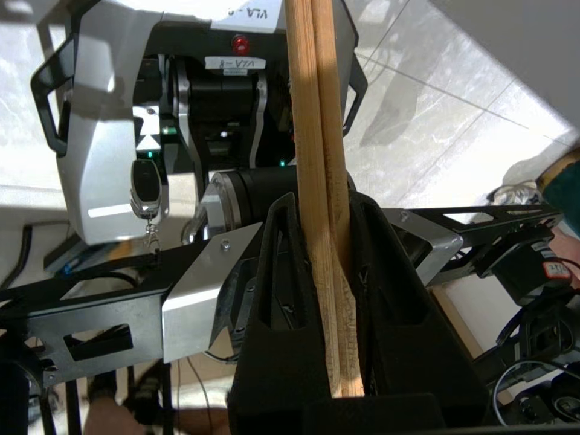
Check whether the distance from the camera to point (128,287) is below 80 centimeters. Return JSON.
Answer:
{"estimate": true}
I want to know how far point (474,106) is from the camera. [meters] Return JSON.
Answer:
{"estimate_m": 1.291}
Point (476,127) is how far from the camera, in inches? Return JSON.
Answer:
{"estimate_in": 54.6}
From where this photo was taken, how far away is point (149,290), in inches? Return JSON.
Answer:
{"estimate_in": 13.2}
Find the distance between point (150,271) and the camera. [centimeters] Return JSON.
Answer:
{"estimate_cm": 35.4}
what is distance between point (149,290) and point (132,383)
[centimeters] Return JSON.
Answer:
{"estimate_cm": 132.5}
